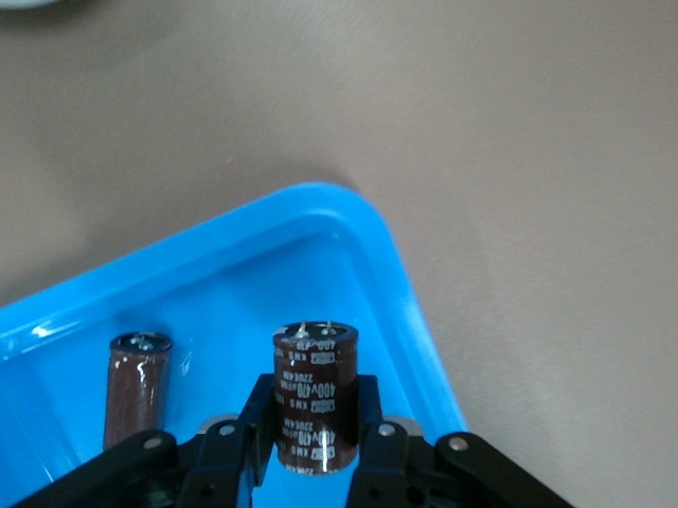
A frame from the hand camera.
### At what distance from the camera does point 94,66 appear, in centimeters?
20.4 centimeters

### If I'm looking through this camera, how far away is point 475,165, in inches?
8.0 inches

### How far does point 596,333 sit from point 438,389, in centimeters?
9.4 centimeters

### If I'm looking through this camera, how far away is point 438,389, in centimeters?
19.0 centimeters

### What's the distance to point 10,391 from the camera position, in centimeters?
23.2 centimeters

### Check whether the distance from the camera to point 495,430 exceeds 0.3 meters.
No

